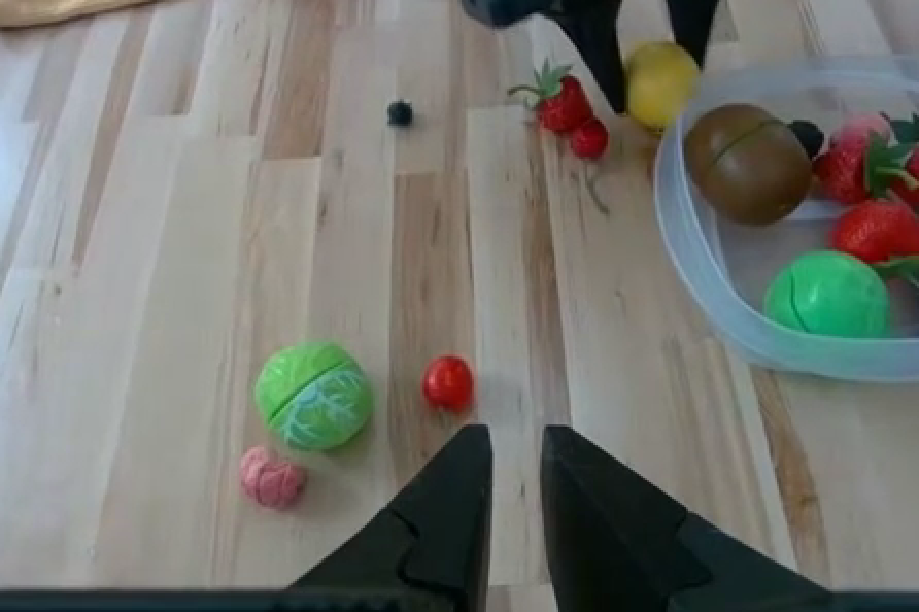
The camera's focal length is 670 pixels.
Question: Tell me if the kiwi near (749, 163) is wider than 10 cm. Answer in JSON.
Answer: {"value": false}

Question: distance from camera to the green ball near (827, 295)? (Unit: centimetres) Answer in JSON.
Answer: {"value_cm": 27.8}

